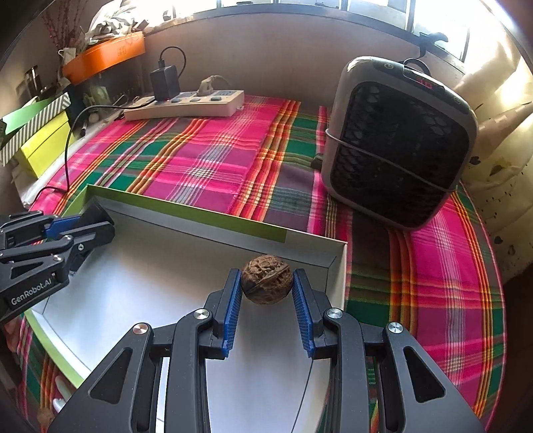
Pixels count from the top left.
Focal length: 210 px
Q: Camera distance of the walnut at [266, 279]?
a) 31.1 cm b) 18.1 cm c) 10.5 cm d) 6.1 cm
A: c
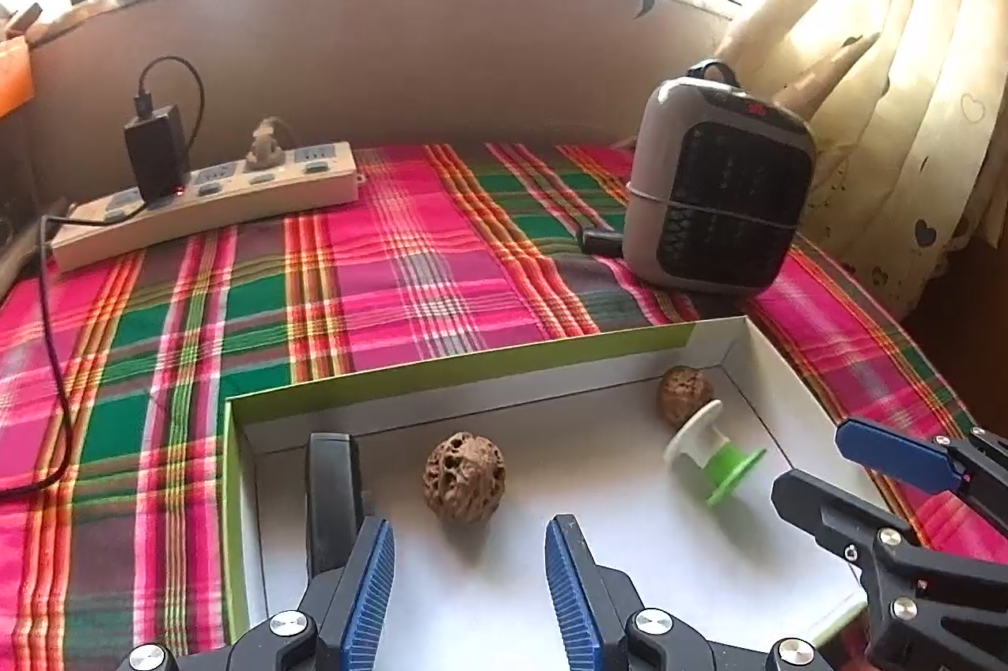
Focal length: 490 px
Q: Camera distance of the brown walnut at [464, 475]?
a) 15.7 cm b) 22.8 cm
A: a
